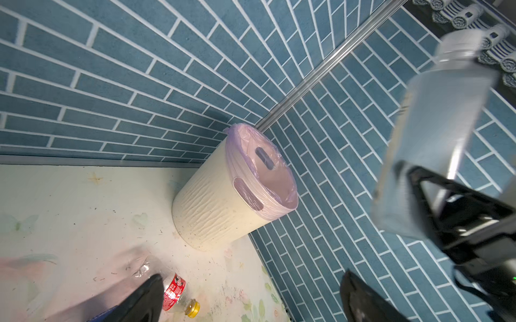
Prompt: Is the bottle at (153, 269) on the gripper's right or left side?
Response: Left.

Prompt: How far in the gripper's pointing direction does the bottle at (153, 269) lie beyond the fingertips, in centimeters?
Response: ~23.2 centimeters.

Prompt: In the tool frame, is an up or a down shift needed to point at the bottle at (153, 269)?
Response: Down.

